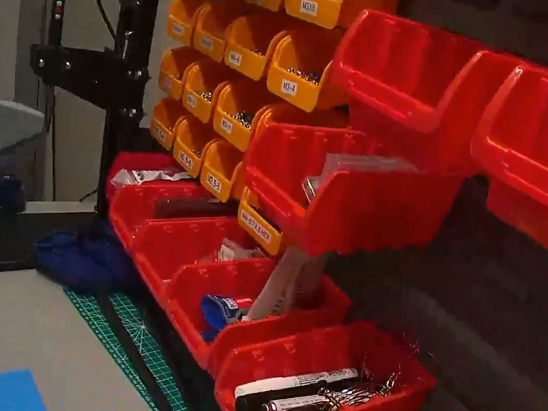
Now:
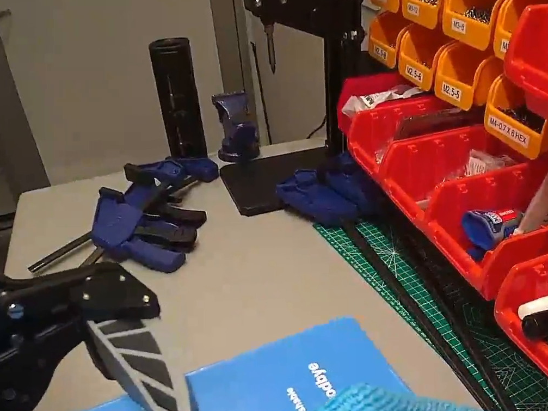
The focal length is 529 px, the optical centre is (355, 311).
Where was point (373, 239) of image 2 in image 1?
[124, 311]
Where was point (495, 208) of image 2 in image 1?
[233, 295]
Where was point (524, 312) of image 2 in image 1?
[239, 392]
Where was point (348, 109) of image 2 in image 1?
[116, 181]
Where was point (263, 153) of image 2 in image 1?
[28, 208]
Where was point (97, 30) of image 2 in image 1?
out of view
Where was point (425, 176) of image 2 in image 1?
[176, 256]
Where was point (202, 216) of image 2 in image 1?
out of view
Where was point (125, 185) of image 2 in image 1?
out of view
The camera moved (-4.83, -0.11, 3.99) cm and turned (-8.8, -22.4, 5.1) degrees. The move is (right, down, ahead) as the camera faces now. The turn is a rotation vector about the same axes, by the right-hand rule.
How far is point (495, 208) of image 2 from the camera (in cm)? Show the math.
In image 1: (233, 295)
Lens distortion: small
Corrected for the turn = (233, 295) rotated by (8.8, 22.4, -5.1) degrees = (438, 214)
Shift in x = 438 - 495 = -57 px
Pixels from centre = 438 - 355 = 83 px
Depth = (focal length * move right - pixels from centre * move ahead) / shift = (529 * (-4.83) - 83 * 3.99) / (-57) = (-2555.07 - 331.17) / (-57) = -2886.24 / (-57) = 50.6 cm
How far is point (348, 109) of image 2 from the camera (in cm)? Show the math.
In image 1: (116, 181)
Lens distortion: too large to triangulate
Estimated depth: about 69.1 cm
